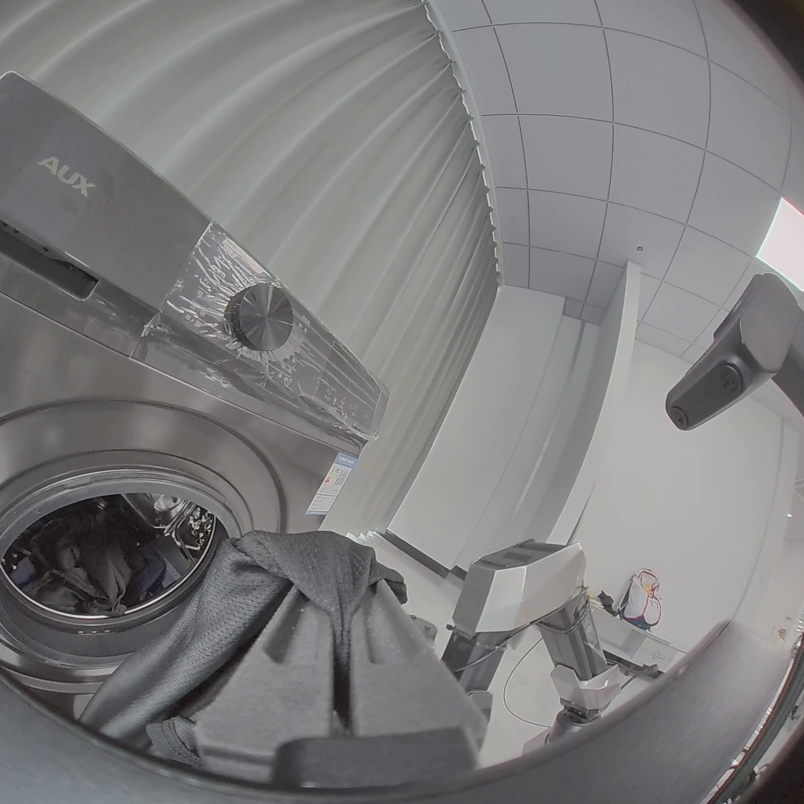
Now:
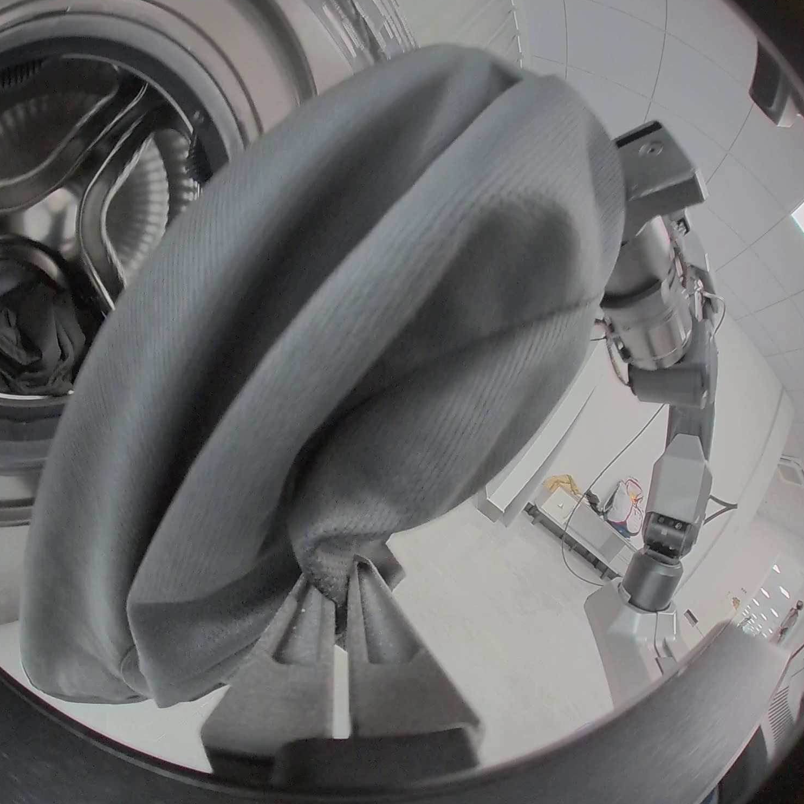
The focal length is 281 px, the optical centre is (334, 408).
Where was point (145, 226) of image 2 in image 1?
hidden
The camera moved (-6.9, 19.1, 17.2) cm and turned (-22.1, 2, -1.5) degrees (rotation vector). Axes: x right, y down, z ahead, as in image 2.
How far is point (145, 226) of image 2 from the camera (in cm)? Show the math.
In image 1: hidden, so can't triangulate
Estimated depth ~ 35.1 cm
